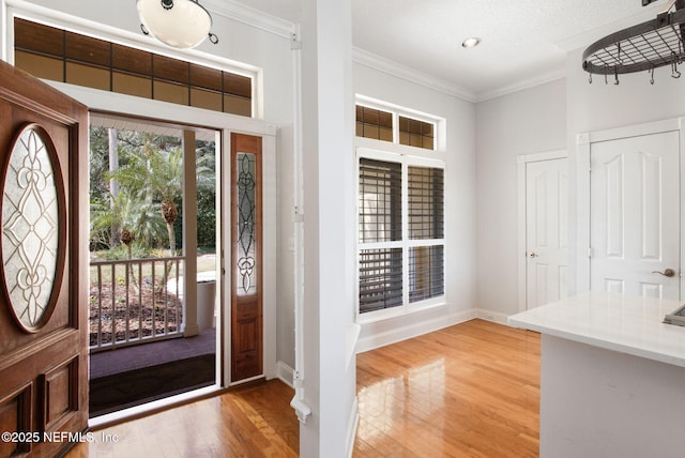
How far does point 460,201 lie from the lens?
16.2 feet

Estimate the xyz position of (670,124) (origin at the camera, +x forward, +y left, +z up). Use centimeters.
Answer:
(294, -267, 85)

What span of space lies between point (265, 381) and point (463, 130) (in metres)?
4.02

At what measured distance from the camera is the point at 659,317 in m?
1.65

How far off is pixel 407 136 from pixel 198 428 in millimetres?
3665

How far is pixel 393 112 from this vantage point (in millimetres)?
4293

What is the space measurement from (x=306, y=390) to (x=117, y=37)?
262 cm

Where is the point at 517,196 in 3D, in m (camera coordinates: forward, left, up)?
(4.68, -2.27, 0.42)

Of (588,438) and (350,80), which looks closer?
(588,438)

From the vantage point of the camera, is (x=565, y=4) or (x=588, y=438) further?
(x=565, y=4)

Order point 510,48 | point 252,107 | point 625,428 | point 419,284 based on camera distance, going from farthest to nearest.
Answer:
point 419,284, point 510,48, point 252,107, point 625,428

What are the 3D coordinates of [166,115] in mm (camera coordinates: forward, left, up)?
(2594, 1264, 819)

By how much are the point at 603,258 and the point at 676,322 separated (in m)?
2.02

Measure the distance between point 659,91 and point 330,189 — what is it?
124 inches

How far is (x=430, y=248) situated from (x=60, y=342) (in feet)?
12.3

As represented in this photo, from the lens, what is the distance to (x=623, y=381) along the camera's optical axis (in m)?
1.50

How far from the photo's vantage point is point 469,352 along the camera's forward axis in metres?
3.81

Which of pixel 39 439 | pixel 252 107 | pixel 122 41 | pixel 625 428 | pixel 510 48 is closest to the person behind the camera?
pixel 625 428

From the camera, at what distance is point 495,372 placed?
326 centimetres

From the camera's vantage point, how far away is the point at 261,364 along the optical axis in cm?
307

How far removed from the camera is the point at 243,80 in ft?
10.1

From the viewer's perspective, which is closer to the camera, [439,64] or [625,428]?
[625,428]

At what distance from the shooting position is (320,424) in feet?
5.64
